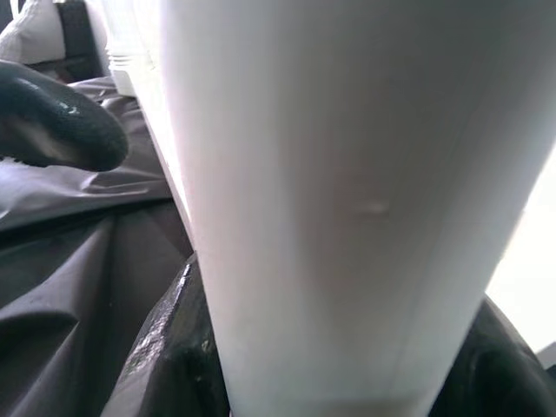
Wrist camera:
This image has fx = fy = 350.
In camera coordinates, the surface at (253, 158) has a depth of 5 cm.
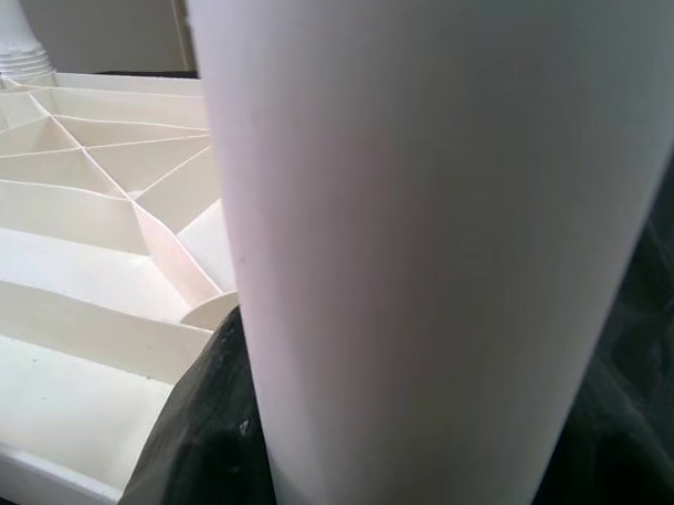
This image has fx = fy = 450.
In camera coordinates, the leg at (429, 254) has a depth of 5 cm.
